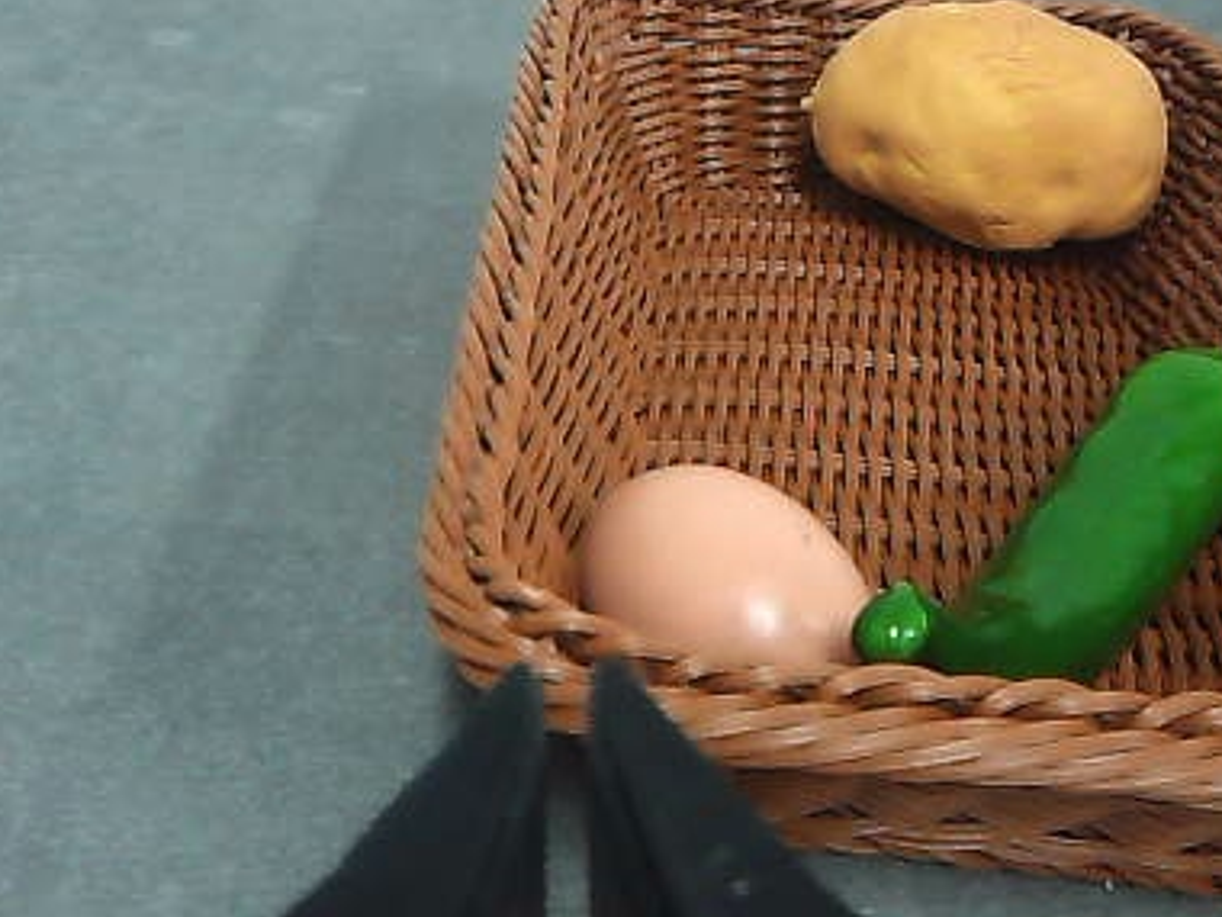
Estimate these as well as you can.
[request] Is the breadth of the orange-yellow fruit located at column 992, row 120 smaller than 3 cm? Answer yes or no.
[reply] no
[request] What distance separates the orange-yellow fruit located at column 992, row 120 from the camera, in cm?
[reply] 37.0 cm
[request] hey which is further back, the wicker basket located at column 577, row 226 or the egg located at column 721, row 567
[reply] the wicker basket
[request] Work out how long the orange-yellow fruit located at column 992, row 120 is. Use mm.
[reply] 92 mm
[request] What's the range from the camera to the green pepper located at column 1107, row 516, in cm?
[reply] 27.3 cm
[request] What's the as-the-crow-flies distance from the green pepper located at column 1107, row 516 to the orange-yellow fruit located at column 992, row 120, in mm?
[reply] 132 mm
